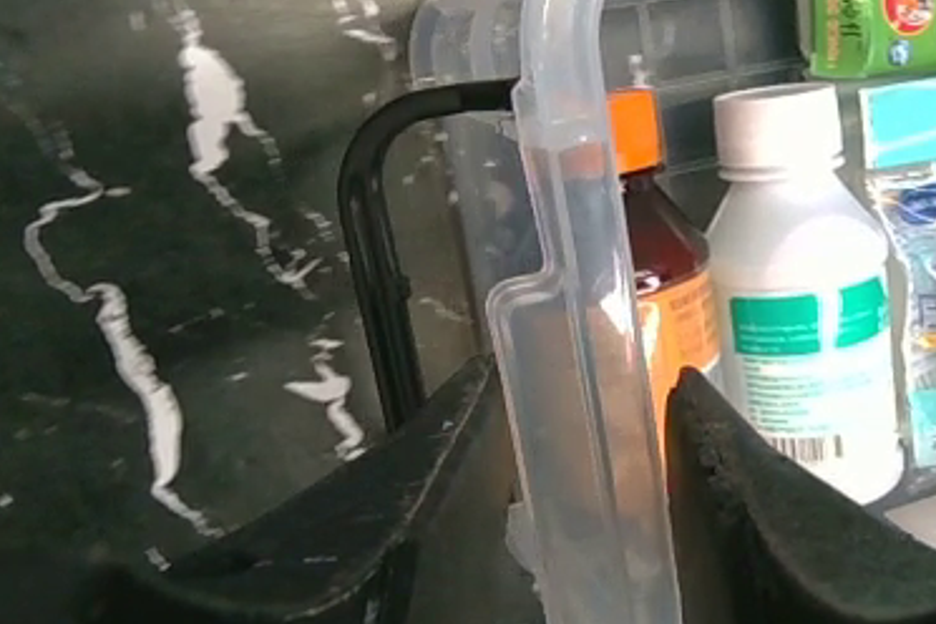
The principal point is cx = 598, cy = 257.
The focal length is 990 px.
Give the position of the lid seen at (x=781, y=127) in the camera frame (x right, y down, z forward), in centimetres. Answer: (4.0, -2.9, 21.5)
